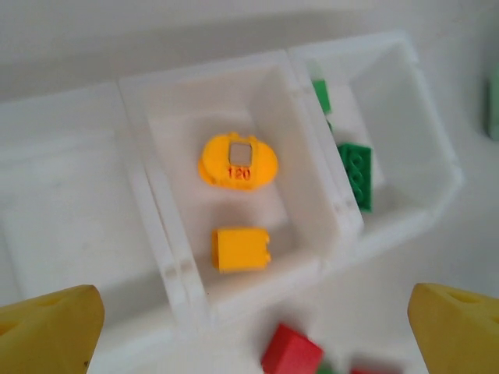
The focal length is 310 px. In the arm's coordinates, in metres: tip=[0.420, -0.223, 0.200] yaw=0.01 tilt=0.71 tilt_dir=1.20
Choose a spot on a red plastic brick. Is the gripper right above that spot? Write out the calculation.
Red plastic brick: at (291, 354)
Spot straight below the gripper: (205, 275)
Gap right in the picture ≈ 0.077 m
Gap up in the picture ≈ -0.067 m
Picture right, in the arm's axes = (cos(yaw), sin(yaw)) = (cos(0.01), sin(0.01)) = (1.000, 0.010)
Picture up, in the arm's axes = (-sin(yaw), cos(yaw)) = (-0.010, 1.000)
Move = gap right × picture right + gap up × picture up = 0.077 × (1.000, 0.010) + (-0.067) × (-0.010, 1.000) = (0.078, -0.066) m
Target = tip + move = (0.420, -0.223) + (0.078, -0.066) = (0.498, -0.289) m
Distance to move = √(0.078² + (-0.066)²) = 0.102 m
Lined up (within 0.02 m)? 0.102 ≥ 0.02, so no
